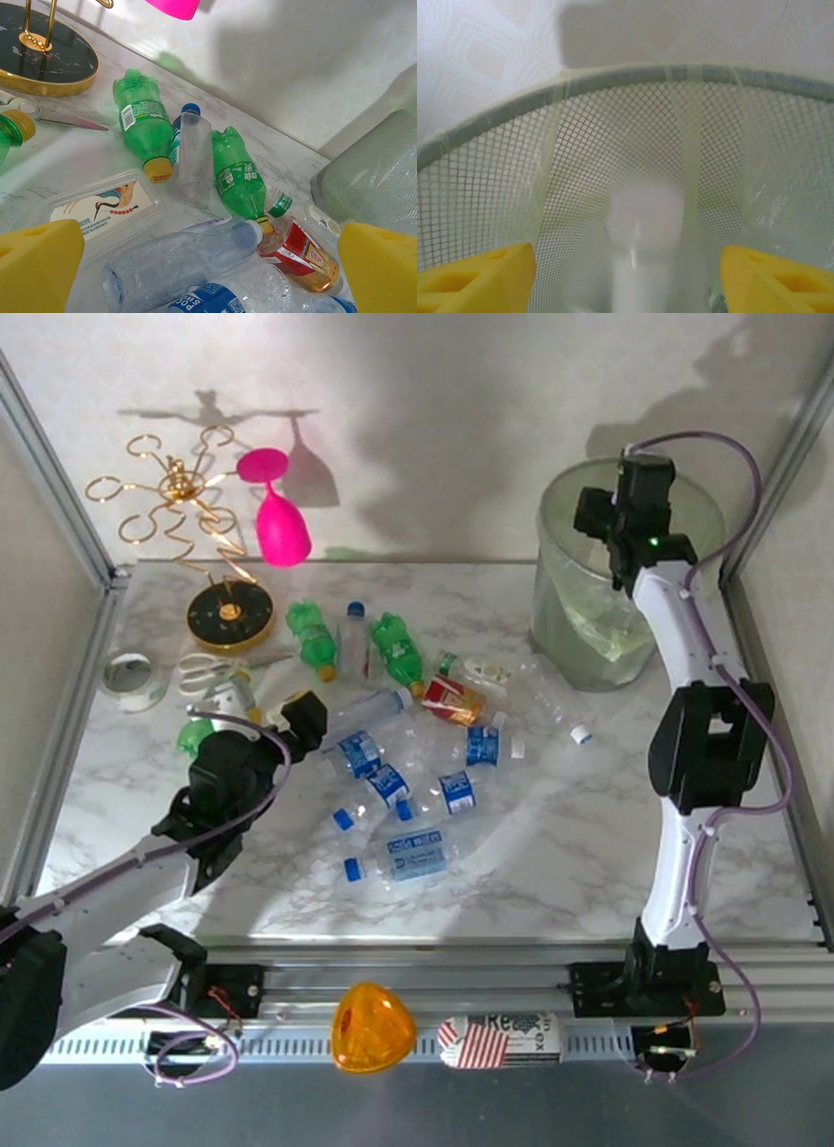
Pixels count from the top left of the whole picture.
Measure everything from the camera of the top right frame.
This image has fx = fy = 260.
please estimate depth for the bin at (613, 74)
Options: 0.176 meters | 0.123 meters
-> 0.123 meters
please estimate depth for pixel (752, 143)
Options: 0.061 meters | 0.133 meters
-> 0.133 meters
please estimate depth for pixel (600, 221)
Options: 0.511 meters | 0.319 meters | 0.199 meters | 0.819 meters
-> 0.199 meters
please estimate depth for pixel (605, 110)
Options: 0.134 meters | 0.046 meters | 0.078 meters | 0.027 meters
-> 0.134 meters
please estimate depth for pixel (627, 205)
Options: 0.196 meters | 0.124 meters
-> 0.196 meters
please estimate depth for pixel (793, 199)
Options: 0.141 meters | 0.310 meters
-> 0.141 meters
